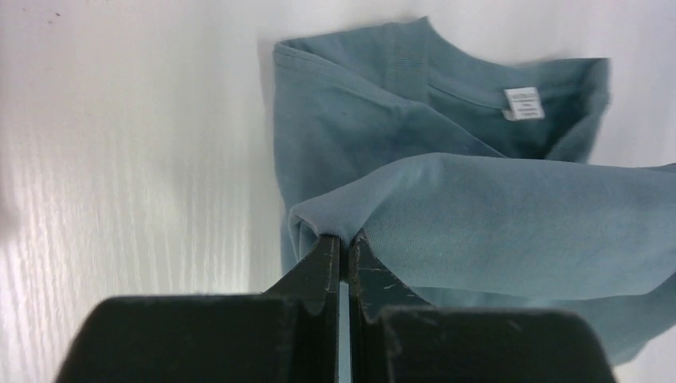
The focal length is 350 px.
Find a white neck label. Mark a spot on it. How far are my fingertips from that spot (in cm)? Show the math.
Where the fingertips would meet: pixel (343, 236), depth ~ 14.9 cm
White neck label: pixel (522, 102), depth ~ 23.0 cm
Forward = object depth - fingertip depth = 23.0 - 14.9 = 8.1 cm
Right of the fingertips ~ 12.0 cm
Down from the fingertips ~ -7.9 cm
Straight-line distance = sqrt(forward**2 + right**2 + down**2) = sqrt(8.1**2 + 12.0**2 + (-7.9)**2) = 16.5 cm
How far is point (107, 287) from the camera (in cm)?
17.2
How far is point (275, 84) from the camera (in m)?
0.184
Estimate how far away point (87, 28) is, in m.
0.153
